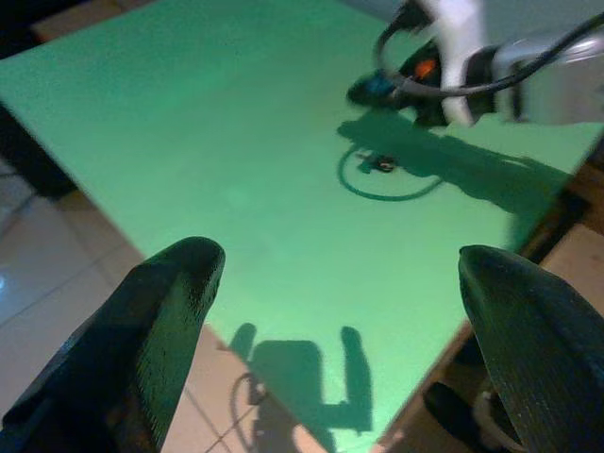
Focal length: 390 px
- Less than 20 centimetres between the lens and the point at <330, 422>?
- No.
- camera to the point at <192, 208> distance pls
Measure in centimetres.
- Around 34.0 centimetres.
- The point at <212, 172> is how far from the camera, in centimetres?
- Around 36.5 centimetres.
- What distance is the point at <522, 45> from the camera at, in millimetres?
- Around 238 millimetres.
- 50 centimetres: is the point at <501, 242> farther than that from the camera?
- No.
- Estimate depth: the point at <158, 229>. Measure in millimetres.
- Around 325 millimetres.
